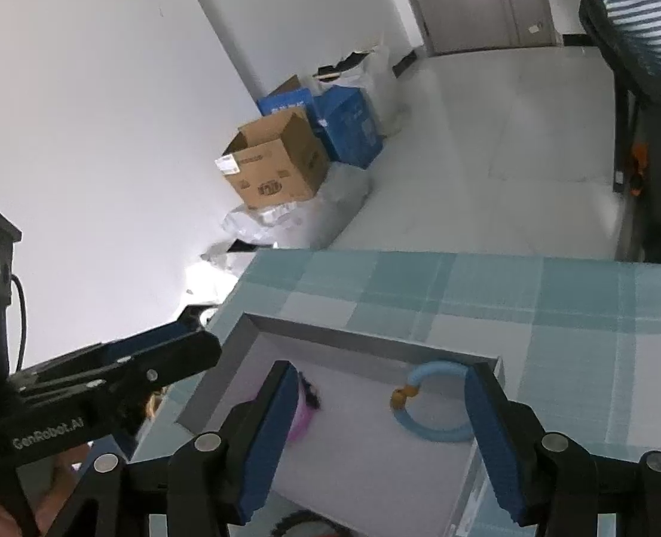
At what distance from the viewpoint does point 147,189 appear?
0.967 metres

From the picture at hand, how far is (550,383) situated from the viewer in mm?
186

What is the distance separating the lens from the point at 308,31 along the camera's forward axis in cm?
137.6

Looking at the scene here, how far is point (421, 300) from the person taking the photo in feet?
0.915

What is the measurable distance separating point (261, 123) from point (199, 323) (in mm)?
645

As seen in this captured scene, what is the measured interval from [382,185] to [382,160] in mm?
173

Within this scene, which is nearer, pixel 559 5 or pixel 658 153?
pixel 658 153

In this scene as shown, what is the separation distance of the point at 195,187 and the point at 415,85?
1.312 meters

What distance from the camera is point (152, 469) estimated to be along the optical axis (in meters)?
0.071

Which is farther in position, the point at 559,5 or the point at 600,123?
the point at 559,5

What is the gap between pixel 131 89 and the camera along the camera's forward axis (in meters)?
0.859

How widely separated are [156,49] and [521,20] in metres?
1.917

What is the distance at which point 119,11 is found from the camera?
74.4cm

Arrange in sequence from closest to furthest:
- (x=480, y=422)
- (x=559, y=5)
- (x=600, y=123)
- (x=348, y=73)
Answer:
1. (x=480, y=422)
2. (x=600, y=123)
3. (x=348, y=73)
4. (x=559, y=5)

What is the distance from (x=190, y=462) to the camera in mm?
68

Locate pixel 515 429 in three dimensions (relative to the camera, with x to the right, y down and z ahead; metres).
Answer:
(0.042, 0.038, 0.073)

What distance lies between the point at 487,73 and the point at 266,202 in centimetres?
132.1

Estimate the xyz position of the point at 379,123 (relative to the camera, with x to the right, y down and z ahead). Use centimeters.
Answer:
(17.8, -56.6, 135.7)

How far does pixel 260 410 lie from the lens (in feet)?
0.292

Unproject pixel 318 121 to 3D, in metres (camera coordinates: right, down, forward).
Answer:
(-0.050, -0.478, 1.139)

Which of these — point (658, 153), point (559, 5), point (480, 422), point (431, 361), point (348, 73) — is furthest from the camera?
point (559, 5)

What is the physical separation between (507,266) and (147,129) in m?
1.034
